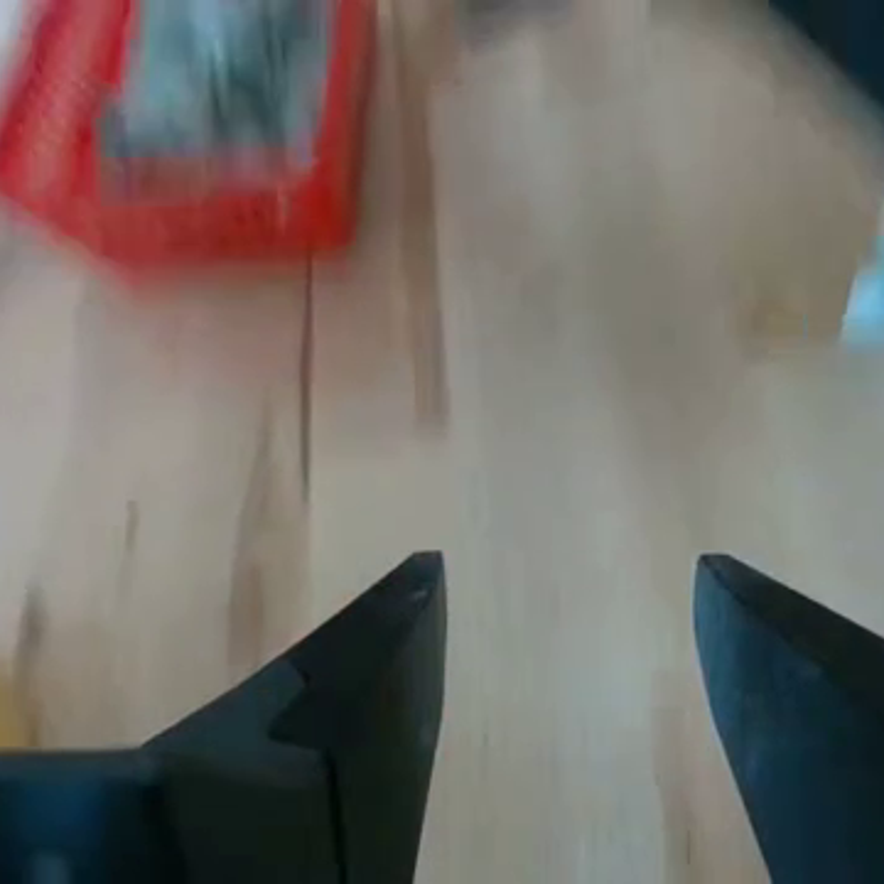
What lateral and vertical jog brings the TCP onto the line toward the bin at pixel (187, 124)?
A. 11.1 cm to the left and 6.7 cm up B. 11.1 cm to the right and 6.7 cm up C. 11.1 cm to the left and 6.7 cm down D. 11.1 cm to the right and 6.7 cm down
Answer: A.
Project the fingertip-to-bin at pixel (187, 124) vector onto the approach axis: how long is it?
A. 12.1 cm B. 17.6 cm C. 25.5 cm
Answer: B.
